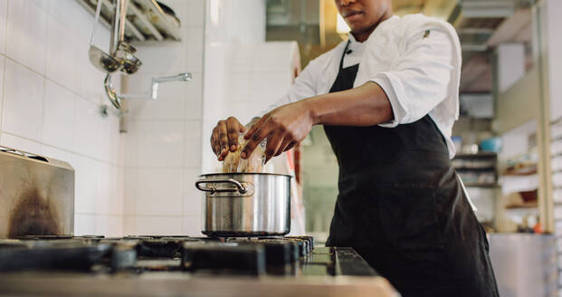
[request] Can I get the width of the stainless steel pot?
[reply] 0.19 m
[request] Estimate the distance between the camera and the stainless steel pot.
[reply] 1.78 m
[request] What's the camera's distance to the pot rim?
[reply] 1.79 m
